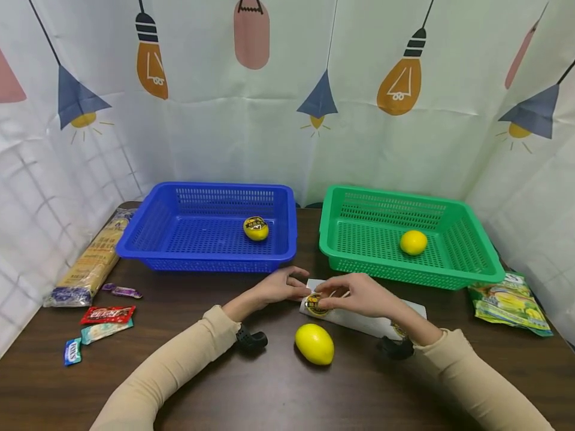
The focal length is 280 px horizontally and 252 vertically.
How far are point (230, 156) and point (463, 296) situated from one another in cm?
66.8

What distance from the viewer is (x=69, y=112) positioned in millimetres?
561

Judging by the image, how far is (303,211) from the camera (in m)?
0.807

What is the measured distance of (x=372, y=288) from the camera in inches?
17.73

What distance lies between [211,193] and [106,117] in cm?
30.7

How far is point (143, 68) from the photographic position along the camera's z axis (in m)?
0.596

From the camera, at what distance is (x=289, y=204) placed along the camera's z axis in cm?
66.4

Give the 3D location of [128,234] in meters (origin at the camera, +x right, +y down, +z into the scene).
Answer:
(-0.321, 0.042, 0.551)

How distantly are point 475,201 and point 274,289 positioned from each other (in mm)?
699

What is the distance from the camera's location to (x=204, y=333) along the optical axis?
420mm

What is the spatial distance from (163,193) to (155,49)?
339mm

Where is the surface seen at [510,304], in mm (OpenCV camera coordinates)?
(440, 195, 561)

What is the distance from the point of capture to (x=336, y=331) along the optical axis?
0.533 m

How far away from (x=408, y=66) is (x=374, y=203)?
0.347 metres

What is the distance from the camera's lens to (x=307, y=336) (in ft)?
1.553

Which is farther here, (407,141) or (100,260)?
(407,141)

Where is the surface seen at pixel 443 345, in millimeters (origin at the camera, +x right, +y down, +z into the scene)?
(217, 202, 393)

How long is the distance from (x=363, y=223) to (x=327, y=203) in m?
0.161

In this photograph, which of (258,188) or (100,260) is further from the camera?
(258,188)

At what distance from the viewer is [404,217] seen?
75.6 centimetres
